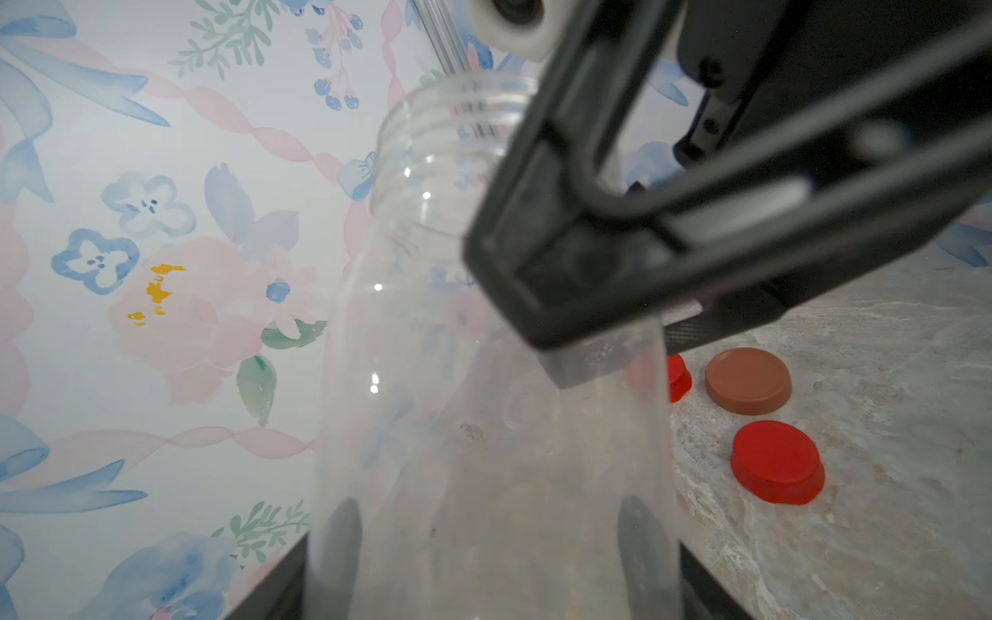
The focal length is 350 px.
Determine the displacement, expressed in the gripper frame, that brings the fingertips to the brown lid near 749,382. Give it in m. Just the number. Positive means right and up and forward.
[+0.301, -0.157, +0.262]
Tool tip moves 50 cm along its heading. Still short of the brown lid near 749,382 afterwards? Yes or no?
no
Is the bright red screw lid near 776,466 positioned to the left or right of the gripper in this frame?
right
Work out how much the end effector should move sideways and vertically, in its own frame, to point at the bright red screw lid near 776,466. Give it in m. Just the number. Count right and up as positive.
[+0.269, -0.176]
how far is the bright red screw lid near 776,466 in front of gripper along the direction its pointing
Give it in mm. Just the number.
167
